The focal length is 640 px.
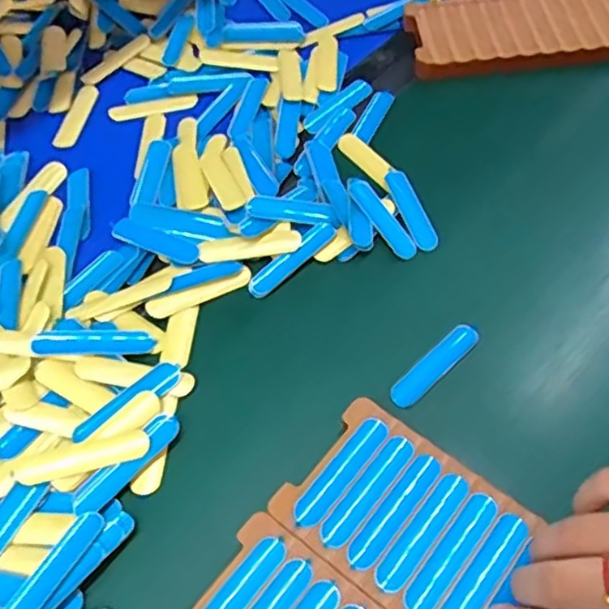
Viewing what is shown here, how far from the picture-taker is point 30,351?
361 millimetres

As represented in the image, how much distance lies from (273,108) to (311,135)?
35mm

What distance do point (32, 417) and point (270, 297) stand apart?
0.461 ft

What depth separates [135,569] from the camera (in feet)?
1.007

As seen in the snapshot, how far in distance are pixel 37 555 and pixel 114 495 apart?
0.043m

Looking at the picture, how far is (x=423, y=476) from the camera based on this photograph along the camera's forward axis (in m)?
0.301

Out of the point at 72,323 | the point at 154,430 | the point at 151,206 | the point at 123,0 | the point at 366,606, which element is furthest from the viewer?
the point at 123,0

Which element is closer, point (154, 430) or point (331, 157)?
point (154, 430)

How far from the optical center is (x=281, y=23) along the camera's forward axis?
521 mm

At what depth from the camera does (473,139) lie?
0.465 m

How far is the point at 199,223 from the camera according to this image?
1.333ft

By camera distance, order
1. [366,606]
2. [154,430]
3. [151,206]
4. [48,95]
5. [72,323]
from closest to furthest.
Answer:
1. [366,606]
2. [154,430]
3. [72,323]
4. [151,206]
5. [48,95]

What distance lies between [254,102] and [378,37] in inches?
4.67

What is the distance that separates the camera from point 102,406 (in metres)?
0.350

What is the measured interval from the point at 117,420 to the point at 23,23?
1.230ft

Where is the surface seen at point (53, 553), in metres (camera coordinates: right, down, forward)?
(-0.118, 0.118, 0.312)

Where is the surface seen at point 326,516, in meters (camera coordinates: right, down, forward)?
(0.011, 0.099, 0.296)

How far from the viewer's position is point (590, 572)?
21.7 cm

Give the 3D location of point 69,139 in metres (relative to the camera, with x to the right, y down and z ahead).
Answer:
(-0.163, -0.115, 0.477)

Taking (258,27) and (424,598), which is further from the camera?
(258,27)

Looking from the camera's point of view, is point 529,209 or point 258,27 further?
point 258,27

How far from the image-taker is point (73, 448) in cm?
33.5

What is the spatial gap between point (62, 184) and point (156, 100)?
0.315ft
